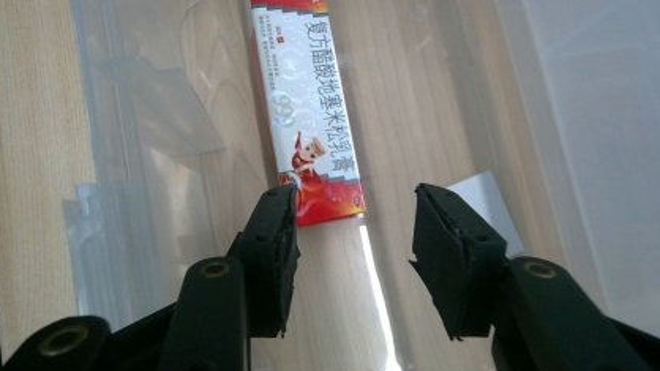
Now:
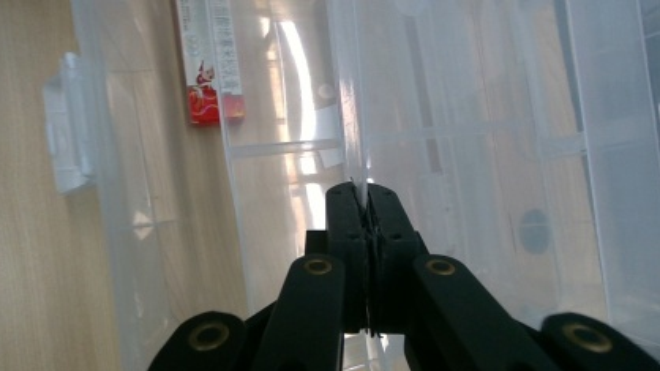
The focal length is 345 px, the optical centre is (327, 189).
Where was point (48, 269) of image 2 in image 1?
out of view
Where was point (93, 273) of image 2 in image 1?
out of view
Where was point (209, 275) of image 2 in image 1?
out of view
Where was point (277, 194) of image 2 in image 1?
hidden
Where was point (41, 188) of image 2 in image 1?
hidden
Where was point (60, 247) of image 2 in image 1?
out of view
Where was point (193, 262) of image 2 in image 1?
out of view
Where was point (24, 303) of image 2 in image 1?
out of view
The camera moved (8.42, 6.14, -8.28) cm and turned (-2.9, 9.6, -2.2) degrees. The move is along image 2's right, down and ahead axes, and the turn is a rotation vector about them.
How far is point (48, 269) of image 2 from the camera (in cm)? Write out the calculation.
Match in image 1: out of view, so can't triangulate
Estimated depth ≈ 24.2 cm
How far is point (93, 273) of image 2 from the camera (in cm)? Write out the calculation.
Match in image 1: out of view, so can't triangulate
Estimated depth ≈ 25.1 cm
